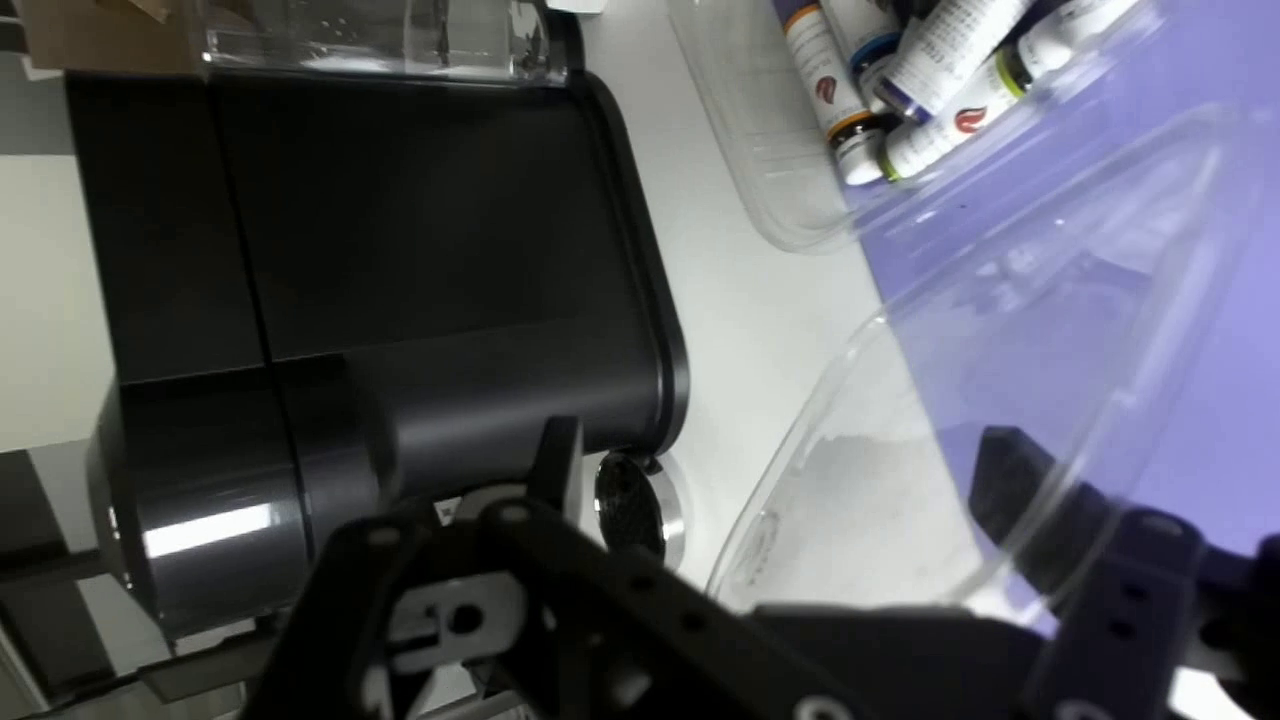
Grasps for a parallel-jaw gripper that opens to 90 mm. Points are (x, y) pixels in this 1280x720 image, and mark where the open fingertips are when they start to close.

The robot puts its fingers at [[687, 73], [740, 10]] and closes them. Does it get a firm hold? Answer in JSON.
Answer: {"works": false, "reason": "misses"}

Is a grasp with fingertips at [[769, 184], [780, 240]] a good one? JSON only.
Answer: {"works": false, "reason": "too_narrow"}

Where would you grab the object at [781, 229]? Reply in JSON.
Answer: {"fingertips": [[727, 186], [784, 111]]}

